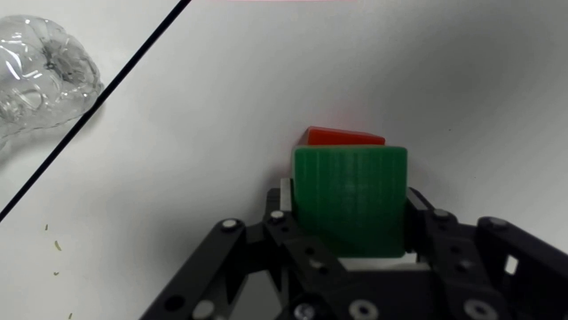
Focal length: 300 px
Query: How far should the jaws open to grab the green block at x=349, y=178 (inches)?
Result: 2.0 in
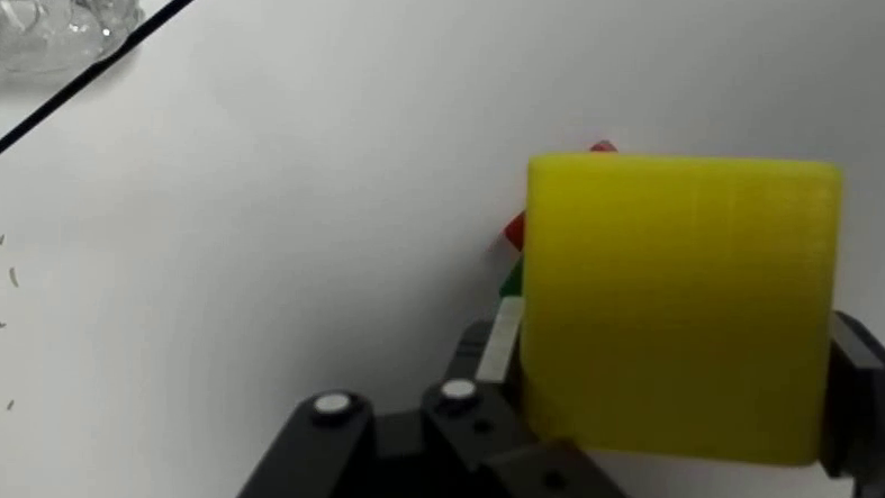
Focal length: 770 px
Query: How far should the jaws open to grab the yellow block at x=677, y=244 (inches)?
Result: 2.1 in
